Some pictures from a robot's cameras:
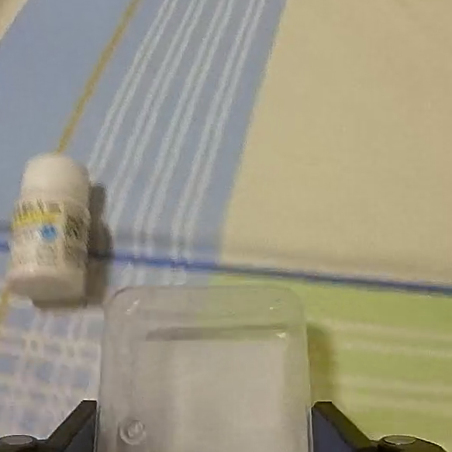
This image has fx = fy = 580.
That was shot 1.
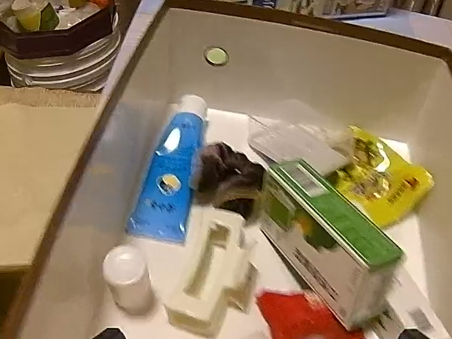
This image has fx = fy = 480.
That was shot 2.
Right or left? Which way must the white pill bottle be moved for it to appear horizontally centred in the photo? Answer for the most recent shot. right
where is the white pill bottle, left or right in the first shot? left
